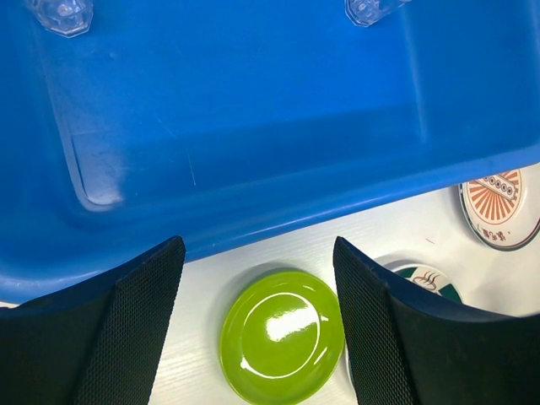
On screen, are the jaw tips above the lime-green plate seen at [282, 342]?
Yes
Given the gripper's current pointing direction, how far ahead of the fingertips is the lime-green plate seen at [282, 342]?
3.5 centimeters
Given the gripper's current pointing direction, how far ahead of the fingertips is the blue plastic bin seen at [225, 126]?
20.8 centimeters
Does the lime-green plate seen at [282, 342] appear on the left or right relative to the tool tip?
Right
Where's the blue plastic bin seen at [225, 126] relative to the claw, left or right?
Left
